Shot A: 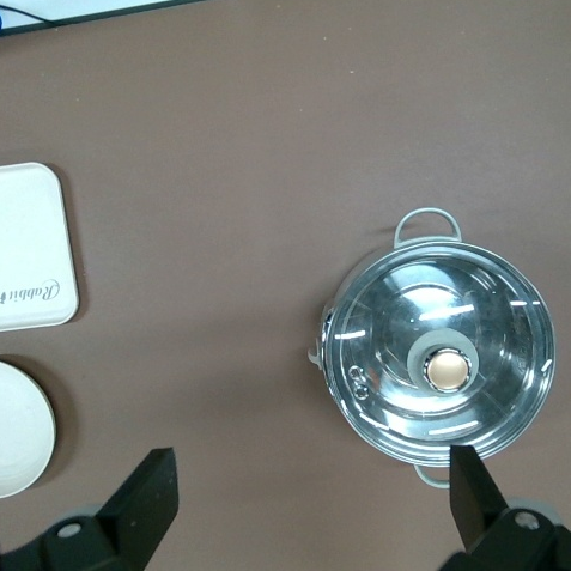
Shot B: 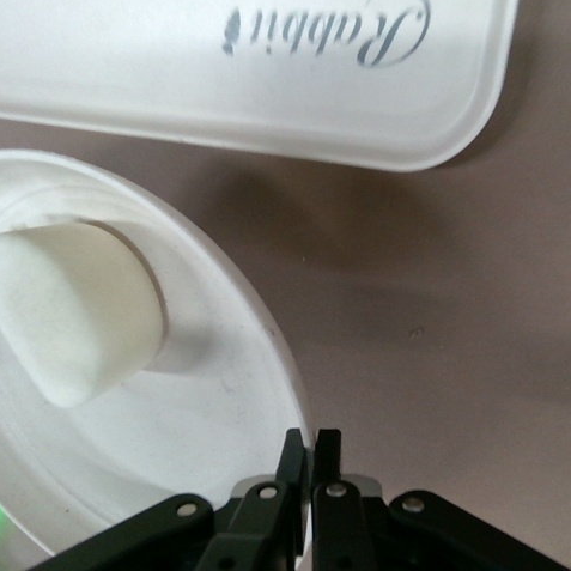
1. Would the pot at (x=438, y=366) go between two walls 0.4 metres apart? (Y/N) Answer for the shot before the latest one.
Y
